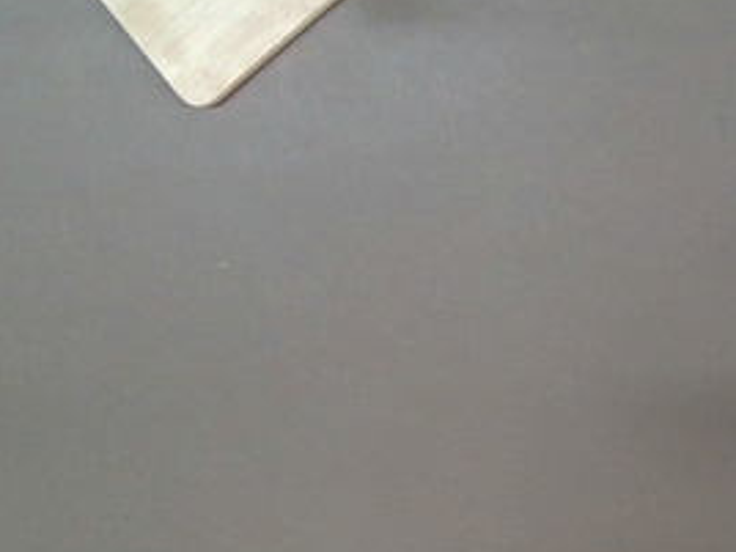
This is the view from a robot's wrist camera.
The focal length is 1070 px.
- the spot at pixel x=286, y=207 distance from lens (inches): 25
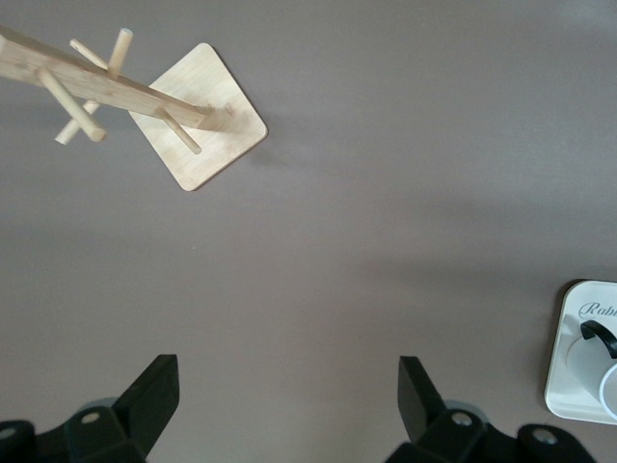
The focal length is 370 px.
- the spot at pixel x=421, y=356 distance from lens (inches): 23
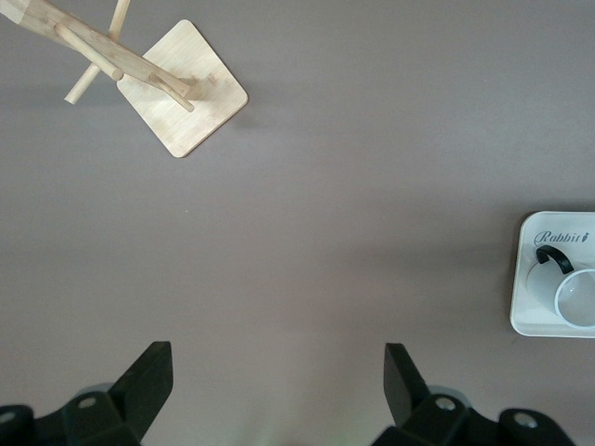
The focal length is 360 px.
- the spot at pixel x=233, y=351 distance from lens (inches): 26
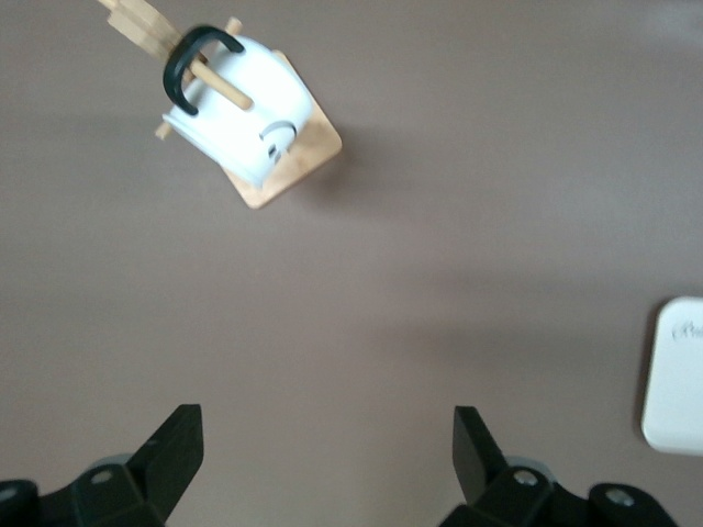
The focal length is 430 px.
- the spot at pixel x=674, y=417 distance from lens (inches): 24
